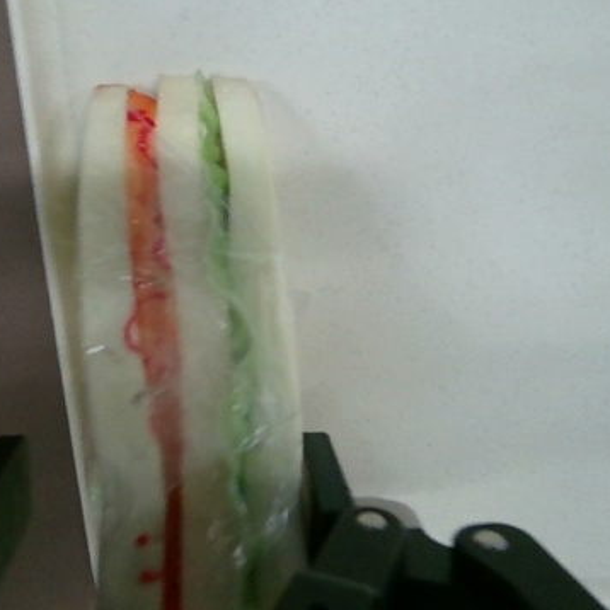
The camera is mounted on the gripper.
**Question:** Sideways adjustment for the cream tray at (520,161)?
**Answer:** The TCP must translate sideways to align with the cream tray at (520,161), by 9.5 cm right.

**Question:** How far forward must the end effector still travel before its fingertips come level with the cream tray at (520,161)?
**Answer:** The along-axis distance from the fingertips to the cream tray at (520,161) works out to 5.1 cm.

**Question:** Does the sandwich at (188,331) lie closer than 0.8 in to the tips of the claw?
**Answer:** nope

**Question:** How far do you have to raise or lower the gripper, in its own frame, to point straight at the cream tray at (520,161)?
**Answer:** The TCP, moving up or down in gripper coordinates to center on the cream tray at (520,161), needs to go 6.8 cm up.

